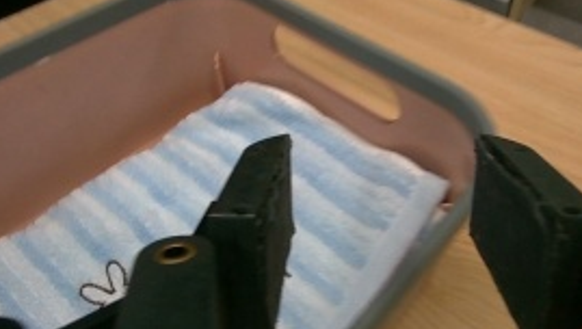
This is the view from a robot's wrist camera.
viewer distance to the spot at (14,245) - 0.222 metres
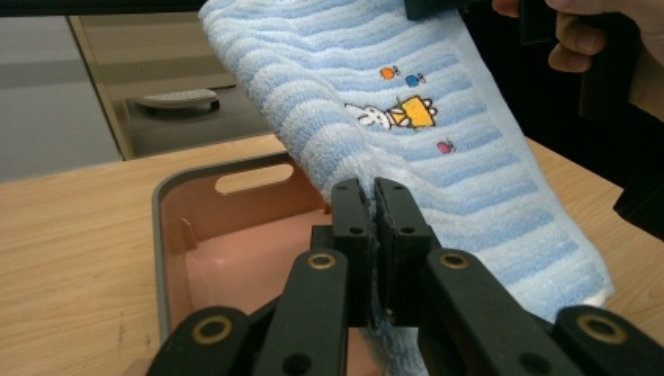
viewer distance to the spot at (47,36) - 1.047 metres
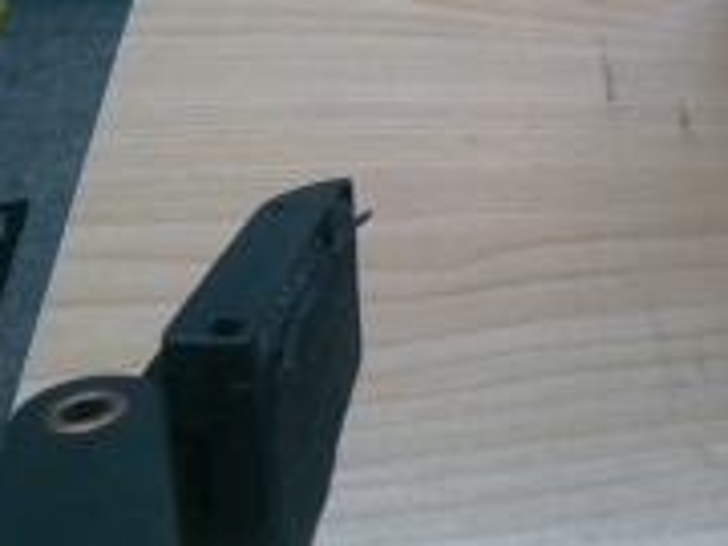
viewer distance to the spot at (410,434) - 0.198 metres
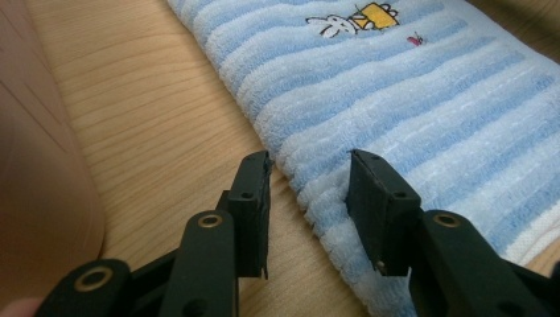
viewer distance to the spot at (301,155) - 0.116 metres
